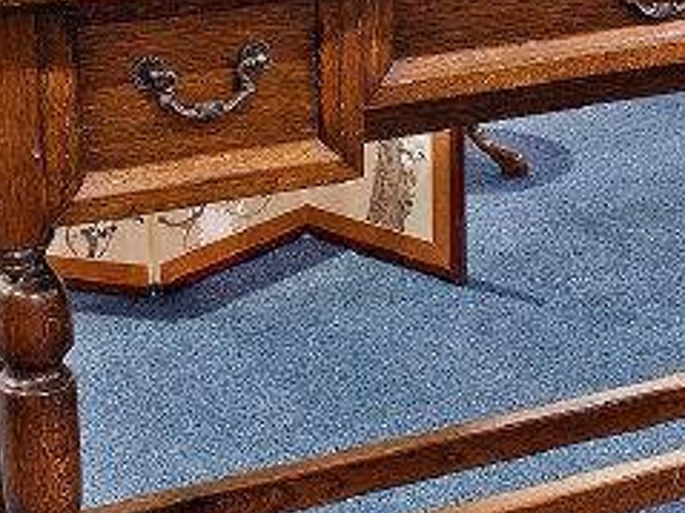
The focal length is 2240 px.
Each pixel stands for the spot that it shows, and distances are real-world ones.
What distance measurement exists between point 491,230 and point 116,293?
0.68 metres

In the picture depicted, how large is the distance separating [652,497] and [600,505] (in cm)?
8

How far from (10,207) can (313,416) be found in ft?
4.15

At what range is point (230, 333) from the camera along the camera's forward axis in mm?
3534

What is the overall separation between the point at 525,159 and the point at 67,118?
2375mm

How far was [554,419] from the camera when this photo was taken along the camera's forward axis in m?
2.83

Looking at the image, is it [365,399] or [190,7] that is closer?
[190,7]

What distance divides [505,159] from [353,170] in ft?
6.84

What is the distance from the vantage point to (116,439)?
3172mm

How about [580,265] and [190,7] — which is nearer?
[190,7]

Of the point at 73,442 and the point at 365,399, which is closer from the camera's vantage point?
the point at 73,442

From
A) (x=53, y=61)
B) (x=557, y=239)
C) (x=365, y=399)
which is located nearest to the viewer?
(x=53, y=61)

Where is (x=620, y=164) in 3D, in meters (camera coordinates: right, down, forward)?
(0.53, -0.18, 4.27)

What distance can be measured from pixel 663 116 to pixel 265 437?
66.0 inches

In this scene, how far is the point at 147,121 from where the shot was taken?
206 cm

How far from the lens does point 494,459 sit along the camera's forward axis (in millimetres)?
2825

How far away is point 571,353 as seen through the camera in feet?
11.2

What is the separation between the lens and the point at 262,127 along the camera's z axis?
6.92ft

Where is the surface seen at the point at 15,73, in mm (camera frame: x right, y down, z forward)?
(-284, -160, 1982)

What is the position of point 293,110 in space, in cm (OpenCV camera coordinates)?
(-5, -14, 211)

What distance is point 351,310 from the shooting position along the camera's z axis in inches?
142

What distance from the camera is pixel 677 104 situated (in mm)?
4633

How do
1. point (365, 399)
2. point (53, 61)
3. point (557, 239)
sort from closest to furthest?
1. point (53, 61)
2. point (365, 399)
3. point (557, 239)
